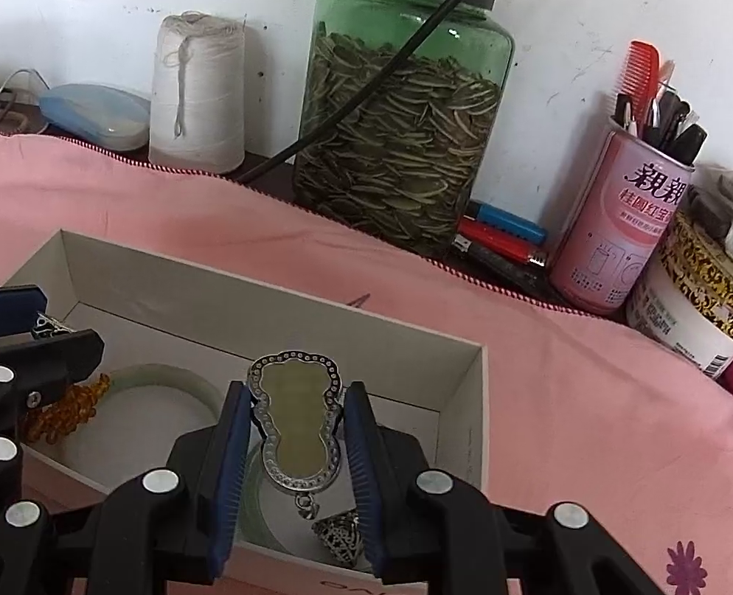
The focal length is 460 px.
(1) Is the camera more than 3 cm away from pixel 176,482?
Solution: yes
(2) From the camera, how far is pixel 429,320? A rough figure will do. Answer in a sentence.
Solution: The z-distance from the camera to pixel 429,320 is 23 cm.
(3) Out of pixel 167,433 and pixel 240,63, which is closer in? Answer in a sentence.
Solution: Of pixel 167,433 and pixel 240,63, the one in front from the camera's view is pixel 167,433.
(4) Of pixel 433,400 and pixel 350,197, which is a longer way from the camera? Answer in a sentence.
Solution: Comparing pixel 350,197 and pixel 433,400, the more distant object is pixel 350,197.
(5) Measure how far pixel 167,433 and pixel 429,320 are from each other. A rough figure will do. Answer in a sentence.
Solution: The distance separating pixel 167,433 and pixel 429,320 is roughly 13 cm.
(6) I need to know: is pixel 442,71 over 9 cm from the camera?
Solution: yes
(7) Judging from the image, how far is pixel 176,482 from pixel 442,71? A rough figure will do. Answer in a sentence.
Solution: Pixel 442,71 lies at a distance from pixel 176,482 of about 21 cm.
